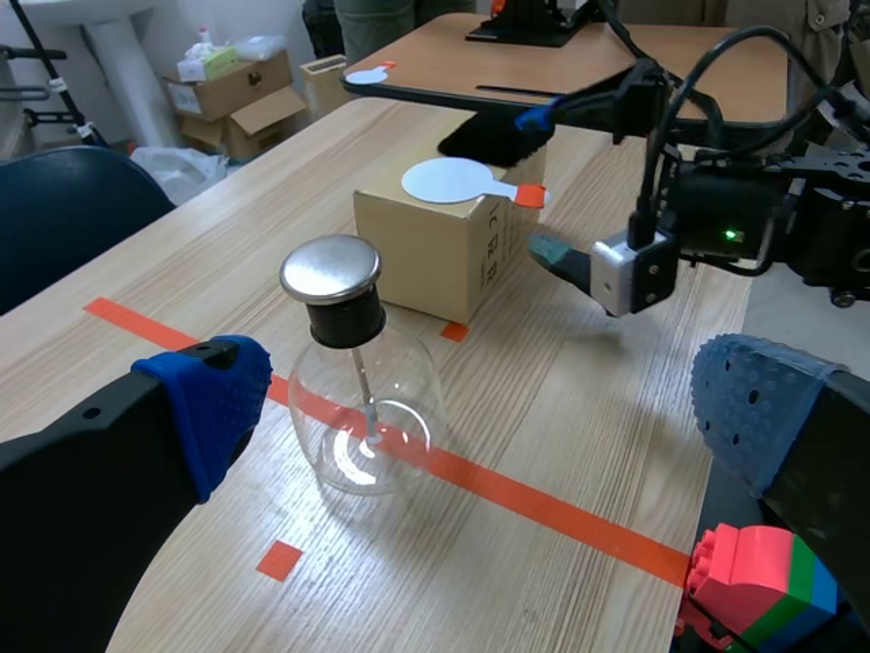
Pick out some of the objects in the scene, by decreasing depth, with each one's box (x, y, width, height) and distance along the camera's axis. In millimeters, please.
1. white plastic bag: [230, 35, 57, 26], 2106 mm
2. brown cardboard box: [164, 50, 128, 71], 2088 mm
3. brown cardboard box: [181, 87, 125, 74], 2062 mm
4. tissue box: [177, 46, 62, 36], 2024 mm
5. white plastic bag: [130, 147, 98, 58], 1958 mm
6. brown cardboard box: [300, 54, 51, 66], 1933 mm
7. white paper disc: [345, 67, 44, 17], 867 mm
8. dark blue chair: [0, 147, 174, 167], 563 mm
9. black brush: [438, 107, 117, 62], 439 mm
10. brown cardboard box: [353, 114, 192, 210], 410 mm
11. white paper disc: [401, 158, 92, 46], 407 mm
12. clear glass bottle: [280, 235, 166, 259], 292 mm
13. colorful toy block: [678, 524, 159, 129], 247 mm

